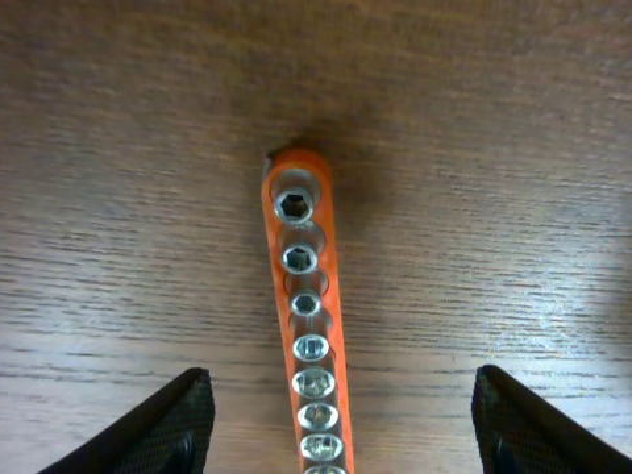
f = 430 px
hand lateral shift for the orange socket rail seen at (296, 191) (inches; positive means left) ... 0.4
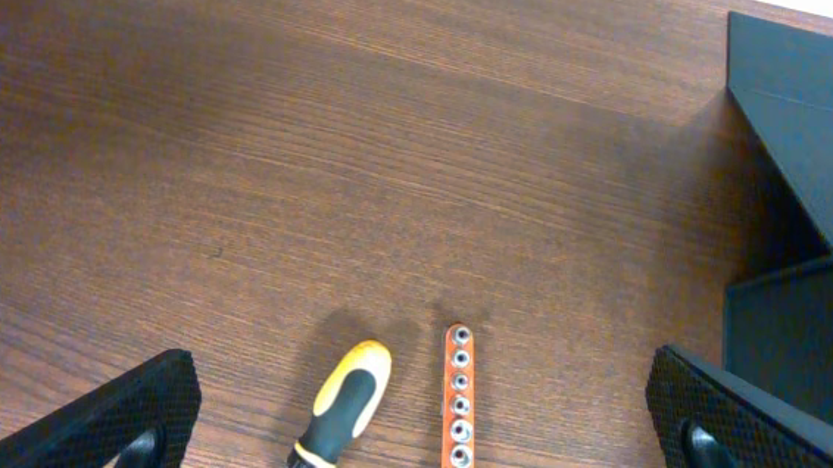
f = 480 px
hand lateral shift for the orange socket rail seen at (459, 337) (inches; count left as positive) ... -0.7
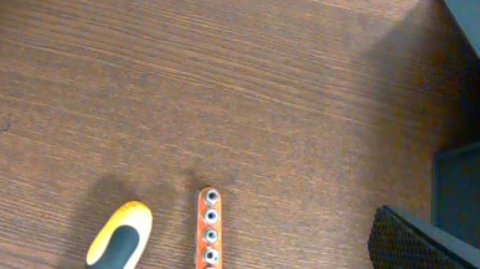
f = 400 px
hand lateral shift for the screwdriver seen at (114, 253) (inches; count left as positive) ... 1.7
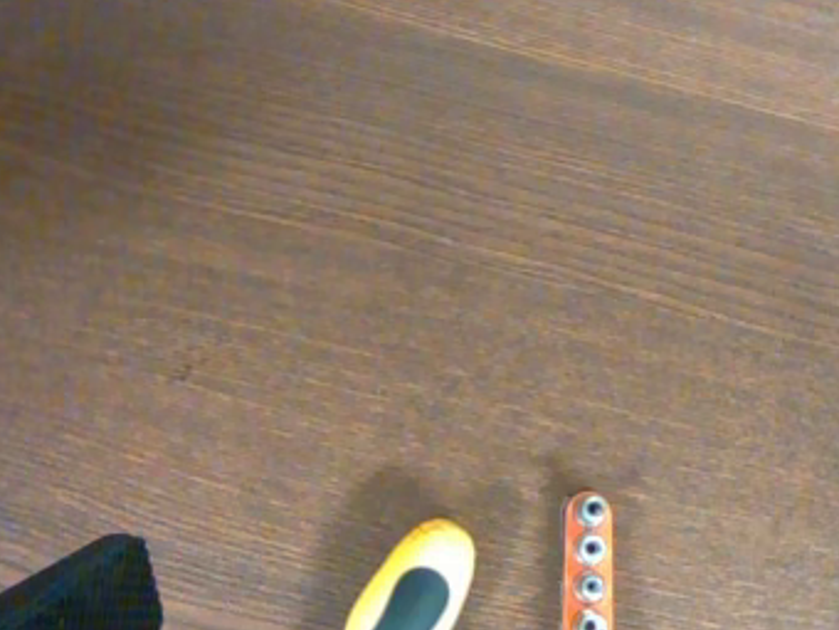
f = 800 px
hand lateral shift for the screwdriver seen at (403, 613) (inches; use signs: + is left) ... 1.7
